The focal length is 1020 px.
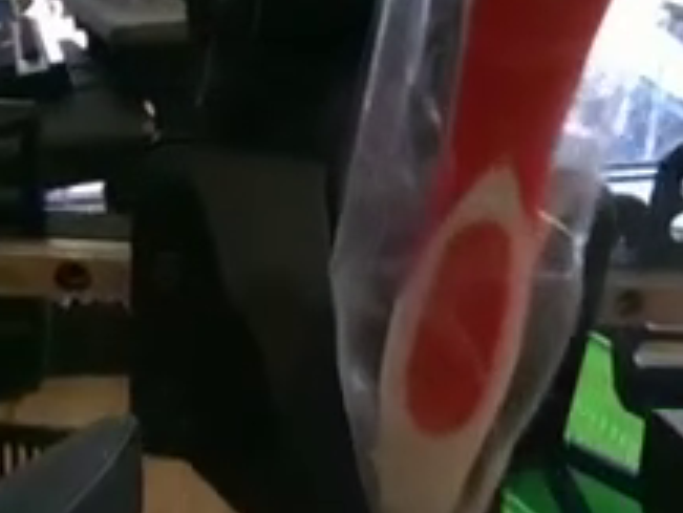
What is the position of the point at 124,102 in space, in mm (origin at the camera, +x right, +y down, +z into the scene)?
(-209, -148, 973)

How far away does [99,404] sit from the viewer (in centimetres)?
54.0

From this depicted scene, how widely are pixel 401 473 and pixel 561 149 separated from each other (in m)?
0.039

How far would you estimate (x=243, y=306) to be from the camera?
142 millimetres

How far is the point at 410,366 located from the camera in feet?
0.318

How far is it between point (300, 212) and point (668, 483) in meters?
0.075

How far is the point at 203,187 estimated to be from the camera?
0.518 ft

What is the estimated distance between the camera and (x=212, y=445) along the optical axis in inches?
6.14

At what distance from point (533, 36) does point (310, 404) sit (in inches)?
2.56

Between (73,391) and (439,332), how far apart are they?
489 mm

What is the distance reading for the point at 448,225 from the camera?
8.8 centimetres

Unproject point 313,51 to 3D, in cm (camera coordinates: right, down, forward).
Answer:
(-0.6, -4.0, 20.0)

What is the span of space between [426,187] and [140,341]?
0.318 ft

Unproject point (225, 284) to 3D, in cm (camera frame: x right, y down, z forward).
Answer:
(-1.7, 0.4, 14.7)

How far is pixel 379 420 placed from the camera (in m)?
0.103

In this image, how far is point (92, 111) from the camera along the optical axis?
3.131ft

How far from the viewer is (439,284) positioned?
9.1 cm
